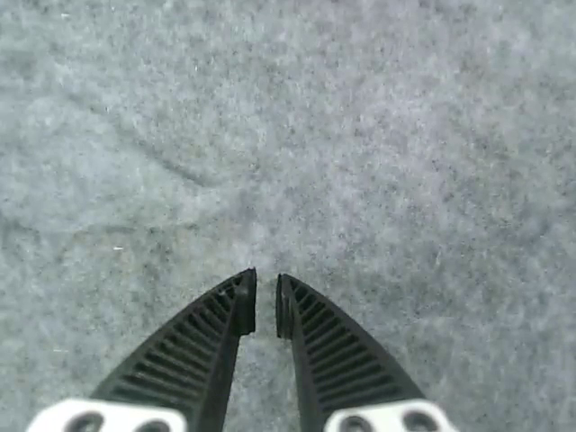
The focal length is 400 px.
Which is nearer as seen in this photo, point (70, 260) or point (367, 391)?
point (367, 391)

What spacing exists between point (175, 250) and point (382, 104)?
0.343 ft

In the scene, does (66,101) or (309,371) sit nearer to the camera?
(309,371)

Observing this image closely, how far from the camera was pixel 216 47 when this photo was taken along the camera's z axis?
175mm

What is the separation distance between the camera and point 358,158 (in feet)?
0.55

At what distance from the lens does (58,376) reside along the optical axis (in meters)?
0.15

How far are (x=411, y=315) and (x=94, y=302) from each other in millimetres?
122

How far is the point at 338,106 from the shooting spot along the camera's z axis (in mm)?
171

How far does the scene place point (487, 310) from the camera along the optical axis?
0.524 ft

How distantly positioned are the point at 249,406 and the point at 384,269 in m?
0.07

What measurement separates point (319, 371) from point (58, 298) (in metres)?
0.12

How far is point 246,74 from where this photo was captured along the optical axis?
0.17 meters

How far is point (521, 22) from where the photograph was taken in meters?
0.18

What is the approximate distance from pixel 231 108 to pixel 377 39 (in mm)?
70

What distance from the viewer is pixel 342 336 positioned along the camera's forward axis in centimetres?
10.3

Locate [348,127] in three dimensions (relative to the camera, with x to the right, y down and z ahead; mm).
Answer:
(22, -38, 170)

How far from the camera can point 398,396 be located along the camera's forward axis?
0.08m

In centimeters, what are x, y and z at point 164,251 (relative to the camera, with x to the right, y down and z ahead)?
(-5.2, 1.3, 16.0)

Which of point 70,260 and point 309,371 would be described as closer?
point 309,371

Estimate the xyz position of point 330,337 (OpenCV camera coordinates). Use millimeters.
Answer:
(9, 30, 101)

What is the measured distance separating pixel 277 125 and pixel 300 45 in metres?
0.04
